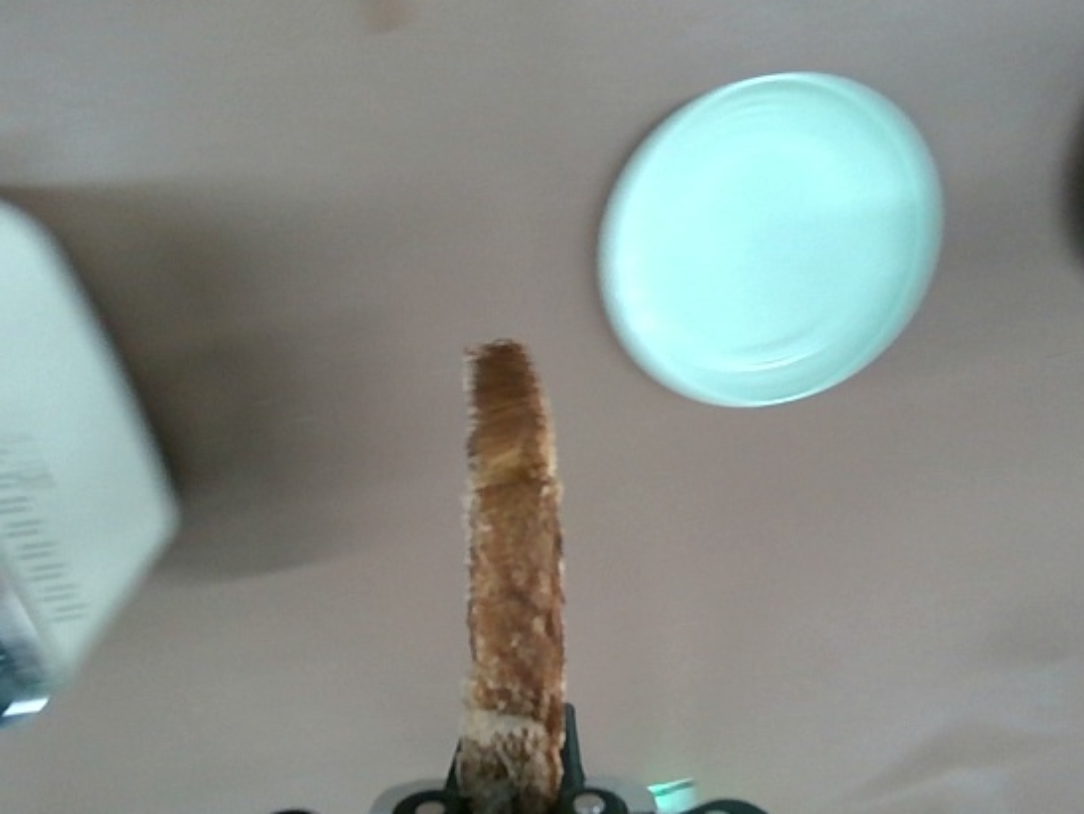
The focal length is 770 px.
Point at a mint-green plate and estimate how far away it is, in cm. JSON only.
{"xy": [769, 241], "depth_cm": 47.9}
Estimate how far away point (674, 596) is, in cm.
60.7
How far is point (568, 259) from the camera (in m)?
0.483
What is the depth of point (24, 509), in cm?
37.6
